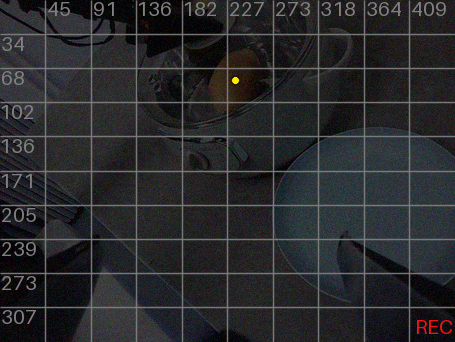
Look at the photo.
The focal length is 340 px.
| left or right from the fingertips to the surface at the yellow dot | right |
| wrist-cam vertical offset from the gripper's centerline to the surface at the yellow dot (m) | 0.034 up |
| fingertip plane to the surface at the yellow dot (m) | 0.325 |
